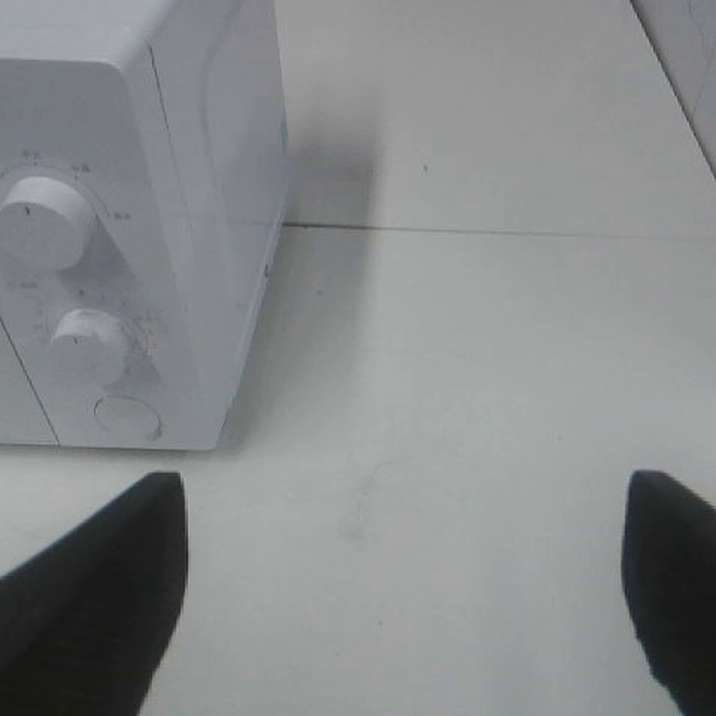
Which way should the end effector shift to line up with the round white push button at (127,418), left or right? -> left
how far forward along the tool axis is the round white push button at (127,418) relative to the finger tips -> 27.6 centimeters
